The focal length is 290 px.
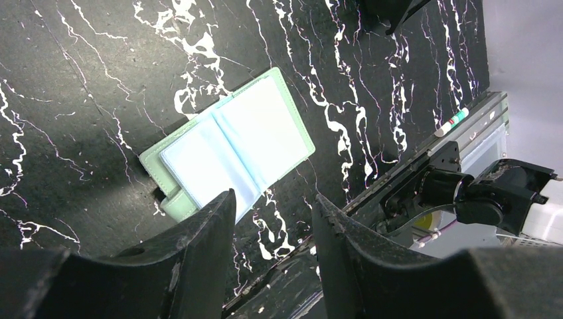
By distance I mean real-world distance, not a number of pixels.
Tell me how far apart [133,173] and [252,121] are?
115mm

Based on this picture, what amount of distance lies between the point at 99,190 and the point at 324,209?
19.5 cm

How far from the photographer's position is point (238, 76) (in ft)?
0.897

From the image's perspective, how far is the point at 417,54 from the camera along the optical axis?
16.13 inches

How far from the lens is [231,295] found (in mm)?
306

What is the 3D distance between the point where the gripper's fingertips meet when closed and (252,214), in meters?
0.162

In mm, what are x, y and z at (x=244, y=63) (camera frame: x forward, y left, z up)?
(275, 30, 95)

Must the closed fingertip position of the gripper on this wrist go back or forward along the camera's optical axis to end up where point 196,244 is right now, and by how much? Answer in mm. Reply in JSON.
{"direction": "back", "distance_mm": 67}

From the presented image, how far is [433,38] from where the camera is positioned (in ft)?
1.393

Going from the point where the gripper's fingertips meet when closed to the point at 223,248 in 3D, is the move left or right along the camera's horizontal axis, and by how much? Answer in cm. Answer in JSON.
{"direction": "left", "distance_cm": 1.9}

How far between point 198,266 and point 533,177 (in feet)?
1.388

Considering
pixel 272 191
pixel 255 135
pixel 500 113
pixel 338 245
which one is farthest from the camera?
pixel 500 113

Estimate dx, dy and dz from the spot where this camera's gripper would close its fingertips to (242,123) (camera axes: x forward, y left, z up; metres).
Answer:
(0.124, 0.030, 0.054)

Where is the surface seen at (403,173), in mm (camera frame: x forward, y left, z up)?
(432, -193, -17)

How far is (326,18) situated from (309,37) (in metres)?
0.033

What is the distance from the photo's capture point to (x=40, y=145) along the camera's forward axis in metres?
0.203

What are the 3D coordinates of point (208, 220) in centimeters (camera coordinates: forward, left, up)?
(10.3, 2.4, -2.1)

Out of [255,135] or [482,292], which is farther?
[255,135]

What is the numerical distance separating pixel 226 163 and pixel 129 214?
0.092 m

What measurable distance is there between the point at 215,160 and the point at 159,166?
0.157ft

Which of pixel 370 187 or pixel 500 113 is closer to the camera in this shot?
pixel 370 187

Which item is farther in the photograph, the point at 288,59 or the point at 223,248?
the point at 288,59

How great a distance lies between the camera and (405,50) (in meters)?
0.396

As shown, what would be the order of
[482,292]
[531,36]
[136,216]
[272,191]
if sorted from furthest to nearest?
[531,36] → [272,191] → [136,216] → [482,292]

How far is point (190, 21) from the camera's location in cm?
24.4

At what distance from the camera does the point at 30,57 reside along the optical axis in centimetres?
19.4

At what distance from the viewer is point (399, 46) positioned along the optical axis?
1.270ft
